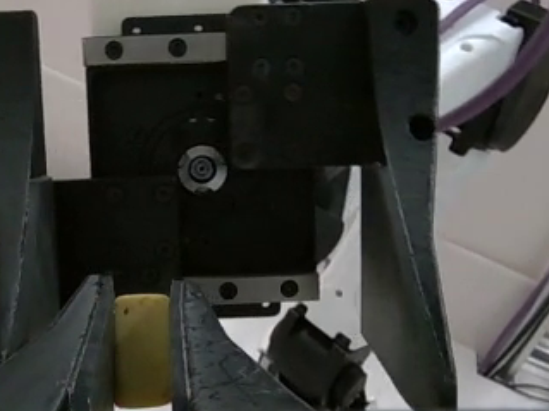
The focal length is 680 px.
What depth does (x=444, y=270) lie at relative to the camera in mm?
893

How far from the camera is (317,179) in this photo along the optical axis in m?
0.221

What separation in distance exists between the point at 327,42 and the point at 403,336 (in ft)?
0.299

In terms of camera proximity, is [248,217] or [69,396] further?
[248,217]

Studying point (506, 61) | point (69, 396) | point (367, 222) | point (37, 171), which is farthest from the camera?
point (506, 61)

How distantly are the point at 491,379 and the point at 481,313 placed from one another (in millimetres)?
82

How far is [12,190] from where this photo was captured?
165mm

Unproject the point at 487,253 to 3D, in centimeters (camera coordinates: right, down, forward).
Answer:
(26.0, 6.0, 87.5)

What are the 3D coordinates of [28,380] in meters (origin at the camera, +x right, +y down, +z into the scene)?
(-0.032, 0.023, 0.084)

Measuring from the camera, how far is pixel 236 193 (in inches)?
8.42

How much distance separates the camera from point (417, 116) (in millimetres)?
191

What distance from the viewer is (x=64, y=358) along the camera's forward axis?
0.093 m

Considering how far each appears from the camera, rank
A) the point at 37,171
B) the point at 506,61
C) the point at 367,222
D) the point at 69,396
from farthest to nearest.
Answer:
1. the point at 506,61
2. the point at 367,222
3. the point at 37,171
4. the point at 69,396

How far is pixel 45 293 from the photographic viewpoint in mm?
156

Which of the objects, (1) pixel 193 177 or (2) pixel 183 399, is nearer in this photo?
(2) pixel 183 399

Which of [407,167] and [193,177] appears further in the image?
[193,177]

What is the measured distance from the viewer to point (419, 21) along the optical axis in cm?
19.9

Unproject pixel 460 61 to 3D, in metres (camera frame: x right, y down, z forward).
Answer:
(0.110, -0.087, 0.428)

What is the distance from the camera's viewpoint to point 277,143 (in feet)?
0.680

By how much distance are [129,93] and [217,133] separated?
0.030 meters

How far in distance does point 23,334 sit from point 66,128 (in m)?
0.821

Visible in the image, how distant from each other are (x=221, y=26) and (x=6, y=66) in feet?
0.226
